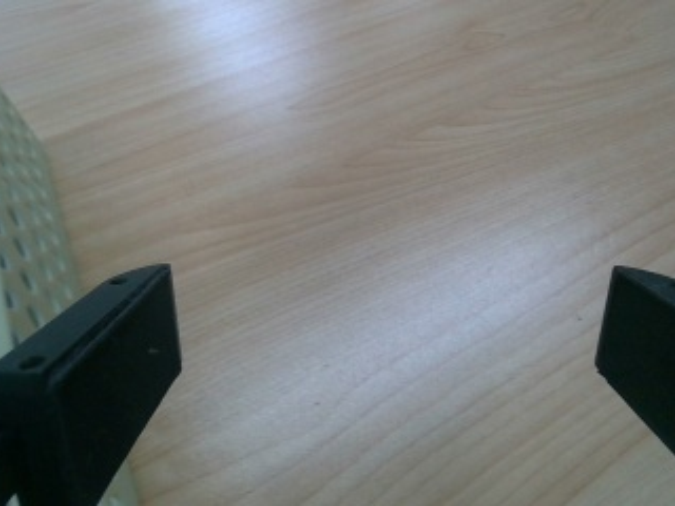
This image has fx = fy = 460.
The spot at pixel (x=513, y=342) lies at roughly 195 millimetres from the camera.
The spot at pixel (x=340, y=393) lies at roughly 187 millimetres from the camera.
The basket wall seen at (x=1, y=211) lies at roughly 147 millimetres from the camera.
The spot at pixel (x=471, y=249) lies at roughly 219 millimetres from the camera.
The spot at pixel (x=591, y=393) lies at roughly 182 millimetres from the camera.
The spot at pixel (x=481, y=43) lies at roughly 299 millimetres from the camera.
